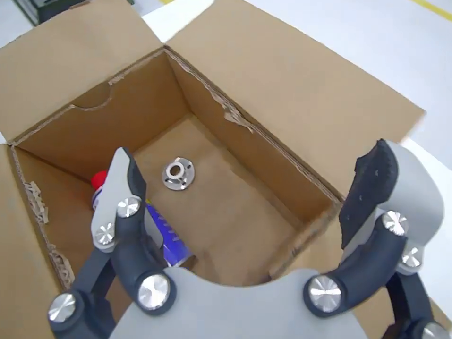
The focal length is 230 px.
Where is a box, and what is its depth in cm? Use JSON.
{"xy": [285, 85], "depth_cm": 24.6}
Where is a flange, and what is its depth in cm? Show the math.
Location: (179, 175)
Edges: (166, 186), (191, 162)
Apparent size = √((191 − 166)² + (186 − 162)²) = 35 px
Actual size ≈ 5.6 cm
Depth = focal length × actual size ÷ apparent size = 230 × 5.6 ÷ 35 = 36.8 cm
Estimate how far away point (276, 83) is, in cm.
24.9
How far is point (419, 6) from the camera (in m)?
1.583
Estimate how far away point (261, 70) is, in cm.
25.9
